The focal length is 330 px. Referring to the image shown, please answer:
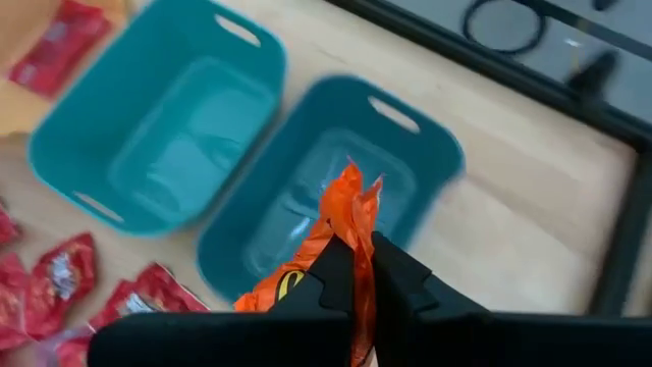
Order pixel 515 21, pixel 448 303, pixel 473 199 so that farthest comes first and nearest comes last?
1. pixel 515 21
2. pixel 473 199
3. pixel 448 303

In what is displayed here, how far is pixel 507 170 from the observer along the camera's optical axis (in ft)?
1.119

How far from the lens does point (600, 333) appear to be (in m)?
0.035

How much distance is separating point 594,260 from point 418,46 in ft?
0.941

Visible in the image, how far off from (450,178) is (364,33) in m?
0.215

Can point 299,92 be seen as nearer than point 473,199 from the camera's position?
No

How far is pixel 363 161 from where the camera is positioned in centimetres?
33.6

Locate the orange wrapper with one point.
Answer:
(341, 218)

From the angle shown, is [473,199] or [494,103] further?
[494,103]

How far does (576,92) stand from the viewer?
0.345m

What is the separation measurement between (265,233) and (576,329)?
296 mm

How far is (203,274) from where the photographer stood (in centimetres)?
23.1

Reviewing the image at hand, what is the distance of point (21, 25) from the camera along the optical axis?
0.354 m

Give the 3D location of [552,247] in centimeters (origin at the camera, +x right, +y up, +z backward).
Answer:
(22.1, -6.0, -32.1)

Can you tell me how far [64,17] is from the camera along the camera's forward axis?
1.178 feet

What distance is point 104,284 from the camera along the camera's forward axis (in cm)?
30.5

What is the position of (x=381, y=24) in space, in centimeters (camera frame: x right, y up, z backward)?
(6.3, 18.7, -38.3)

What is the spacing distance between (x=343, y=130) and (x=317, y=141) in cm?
2.9
